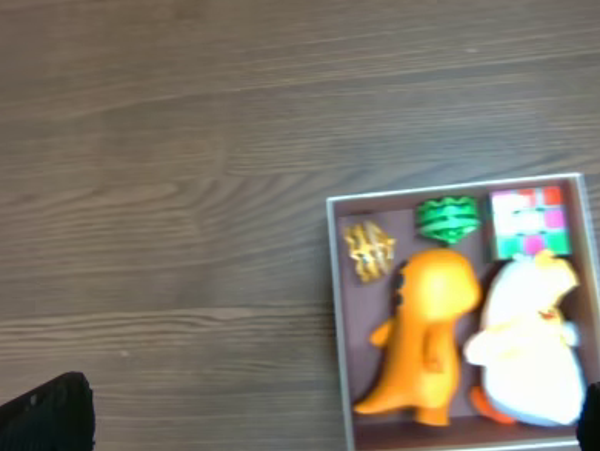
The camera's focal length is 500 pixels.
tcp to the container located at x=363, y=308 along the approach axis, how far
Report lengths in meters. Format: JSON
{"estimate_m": 0.304}

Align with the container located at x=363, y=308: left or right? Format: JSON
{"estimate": "right"}

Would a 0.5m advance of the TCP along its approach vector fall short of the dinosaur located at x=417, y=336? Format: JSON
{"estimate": false}

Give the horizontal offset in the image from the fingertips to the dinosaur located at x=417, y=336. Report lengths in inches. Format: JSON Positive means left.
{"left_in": -2.4}

